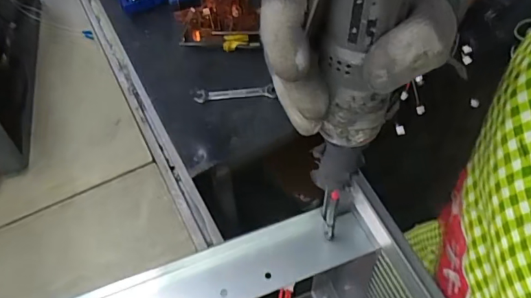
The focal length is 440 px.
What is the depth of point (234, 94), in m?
0.82
